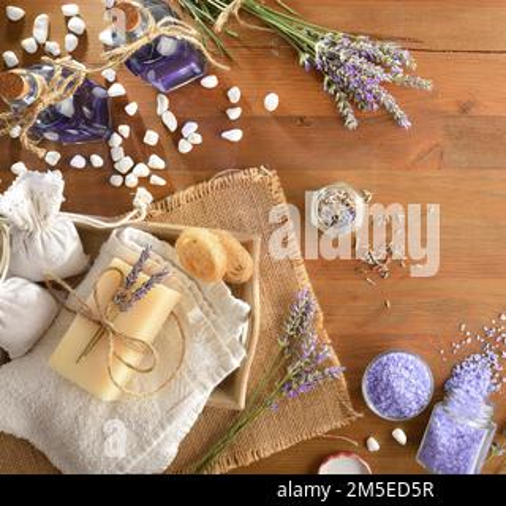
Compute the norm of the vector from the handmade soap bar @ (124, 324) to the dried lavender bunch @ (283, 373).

I'd say 5.6 in.

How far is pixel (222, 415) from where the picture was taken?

Around 33.5 in.

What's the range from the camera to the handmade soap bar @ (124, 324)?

29.8 in.

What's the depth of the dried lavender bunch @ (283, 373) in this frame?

Its depth is about 33.4 in.

